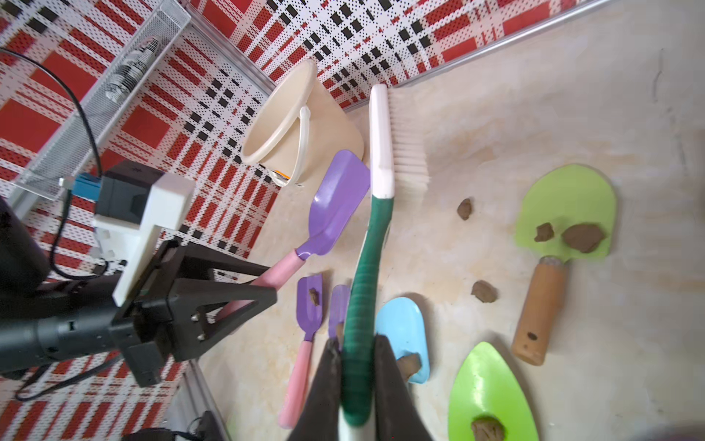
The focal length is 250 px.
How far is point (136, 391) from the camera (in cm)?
60.0
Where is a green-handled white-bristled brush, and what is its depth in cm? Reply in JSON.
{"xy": [397, 155], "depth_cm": 12.8}
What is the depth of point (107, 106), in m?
0.481
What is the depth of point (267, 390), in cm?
42.0
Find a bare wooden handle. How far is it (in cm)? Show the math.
Position in the image: (542, 304)
Opposite edges: (525, 361), (557, 258)
Apparent span = sqrt((557 - 525)^2 + (361 - 258)^2) = 108 px
Physical span ≈ 9.2 cm
Distance from the camera = focal length * physical span / apparent span = 250 * 9.2 / 108 = 21.3 cm
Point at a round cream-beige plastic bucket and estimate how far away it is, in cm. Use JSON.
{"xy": [302, 127], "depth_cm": 39.0}
